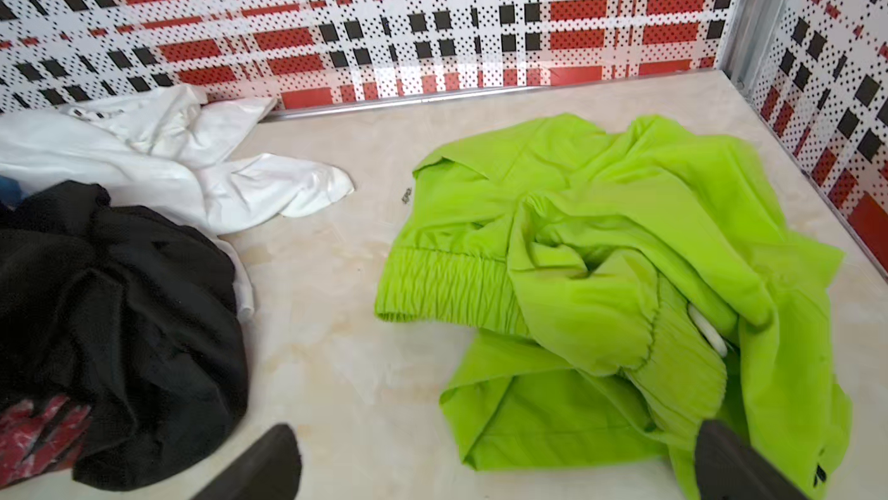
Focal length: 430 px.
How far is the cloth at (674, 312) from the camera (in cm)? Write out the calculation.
True size: about 27.2 cm
Opposite edges: (388, 259), (830, 342)
Size in the image = sqrt((830 - 388)^2 + (342 - 259)^2) = 450 px
Distance = focal length * true size / size in the image = 430 * 27.2 / 450 = 26.0 cm
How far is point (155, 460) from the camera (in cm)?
26.8
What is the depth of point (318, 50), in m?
0.534
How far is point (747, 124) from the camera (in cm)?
45.0
